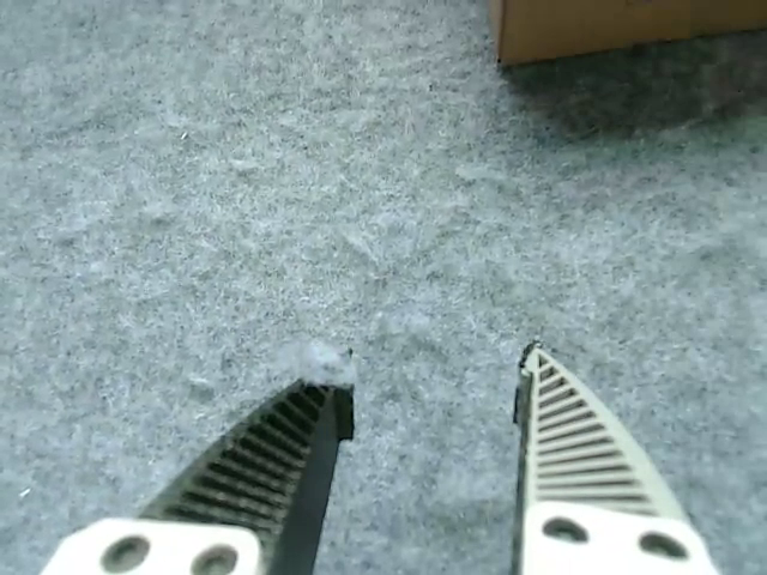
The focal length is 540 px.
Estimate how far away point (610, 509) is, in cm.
8.1
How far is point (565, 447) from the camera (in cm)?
9.4
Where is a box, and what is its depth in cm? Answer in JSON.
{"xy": [587, 24], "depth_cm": 15.1}
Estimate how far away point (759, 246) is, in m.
0.14
